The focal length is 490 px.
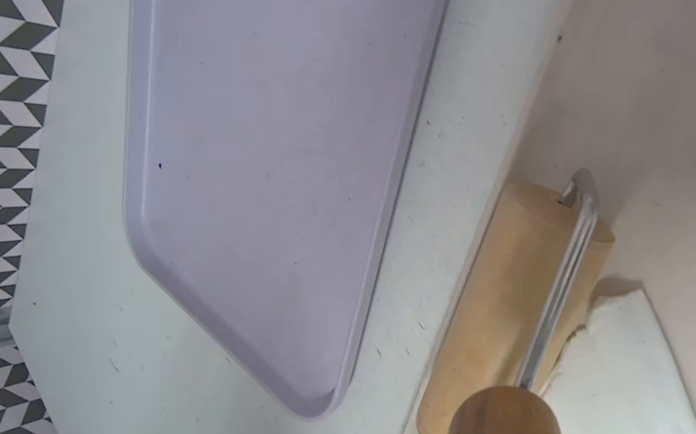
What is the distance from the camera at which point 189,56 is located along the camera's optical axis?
1.074 feet

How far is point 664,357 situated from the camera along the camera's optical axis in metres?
0.15

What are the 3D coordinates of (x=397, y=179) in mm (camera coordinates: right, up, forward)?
(24, 15, 223)

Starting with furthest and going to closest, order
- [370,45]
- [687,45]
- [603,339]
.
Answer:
[370,45]
[603,339]
[687,45]

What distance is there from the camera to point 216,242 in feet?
1.08

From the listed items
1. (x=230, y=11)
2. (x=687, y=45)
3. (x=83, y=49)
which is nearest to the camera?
(x=687, y=45)

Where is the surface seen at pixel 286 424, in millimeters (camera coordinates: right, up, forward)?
(-34, -119, 306)

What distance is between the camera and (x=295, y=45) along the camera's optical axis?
0.26 meters

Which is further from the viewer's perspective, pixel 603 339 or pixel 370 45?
pixel 370 45

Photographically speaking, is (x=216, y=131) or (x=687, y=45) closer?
(x=687, y=45)

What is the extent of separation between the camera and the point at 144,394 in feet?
1.45

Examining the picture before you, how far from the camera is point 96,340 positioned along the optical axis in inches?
19.51

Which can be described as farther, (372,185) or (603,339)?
(372,185)

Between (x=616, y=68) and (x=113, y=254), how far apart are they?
1.306 ft

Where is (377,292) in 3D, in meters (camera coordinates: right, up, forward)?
(0.017, -0.035, 0.240)

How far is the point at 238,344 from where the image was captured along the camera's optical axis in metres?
0.33

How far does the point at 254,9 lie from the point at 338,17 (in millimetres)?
60

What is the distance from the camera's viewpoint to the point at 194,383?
1.236 ft

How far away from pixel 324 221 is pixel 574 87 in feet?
0.45

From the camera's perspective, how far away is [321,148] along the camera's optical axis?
0.25 m

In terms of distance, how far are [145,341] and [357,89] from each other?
0.28m

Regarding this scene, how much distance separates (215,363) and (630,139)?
0.965 feet

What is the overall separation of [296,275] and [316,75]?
9.7cm
